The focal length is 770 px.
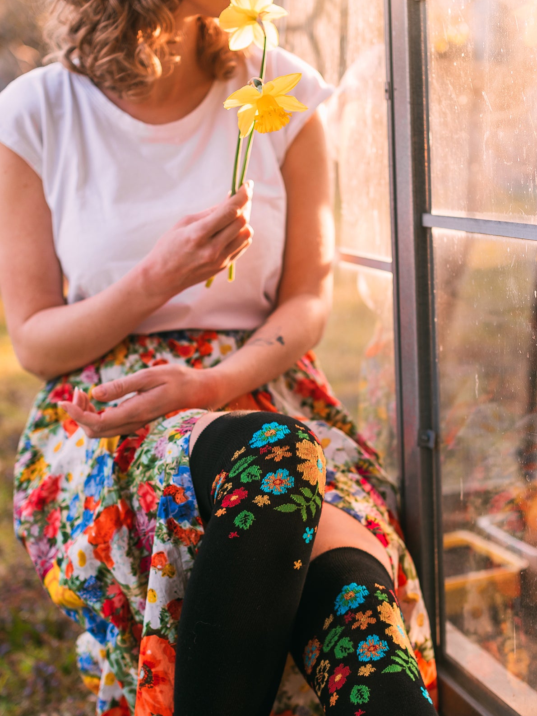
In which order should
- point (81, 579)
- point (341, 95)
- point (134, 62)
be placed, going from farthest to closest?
point (341, 95) → point (134, 62) → point (81, 579)

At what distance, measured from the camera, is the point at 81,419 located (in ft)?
3.40

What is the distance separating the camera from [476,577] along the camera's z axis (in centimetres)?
112

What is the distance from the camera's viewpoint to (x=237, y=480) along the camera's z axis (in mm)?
848

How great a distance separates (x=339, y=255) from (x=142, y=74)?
562mm

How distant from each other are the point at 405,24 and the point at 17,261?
702 mm

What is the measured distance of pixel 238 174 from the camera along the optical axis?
4.11 ft

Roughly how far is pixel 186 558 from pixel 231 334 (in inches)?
18.1

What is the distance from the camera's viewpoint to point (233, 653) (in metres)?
0.78

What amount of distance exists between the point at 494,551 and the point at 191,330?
0.59 m

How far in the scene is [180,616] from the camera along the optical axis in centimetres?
88

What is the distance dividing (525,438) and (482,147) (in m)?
0.38

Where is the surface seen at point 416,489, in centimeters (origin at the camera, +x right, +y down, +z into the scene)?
(23, 21, 121)

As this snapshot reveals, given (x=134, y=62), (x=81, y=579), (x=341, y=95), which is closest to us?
(x=81, y=579)

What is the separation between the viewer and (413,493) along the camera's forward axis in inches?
48.1

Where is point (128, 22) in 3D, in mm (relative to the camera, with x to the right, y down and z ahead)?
(-230, -552, 1268)

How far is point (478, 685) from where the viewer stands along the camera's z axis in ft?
3.69

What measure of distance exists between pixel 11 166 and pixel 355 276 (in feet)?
2.23

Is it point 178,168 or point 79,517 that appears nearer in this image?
point 79,517

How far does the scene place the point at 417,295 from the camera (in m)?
1.17

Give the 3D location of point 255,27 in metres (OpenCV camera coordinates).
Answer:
(-0.02, -0.39, 0.91)

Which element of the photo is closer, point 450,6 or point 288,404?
point 450,6

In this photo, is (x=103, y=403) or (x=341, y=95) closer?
(x=103, y=403)
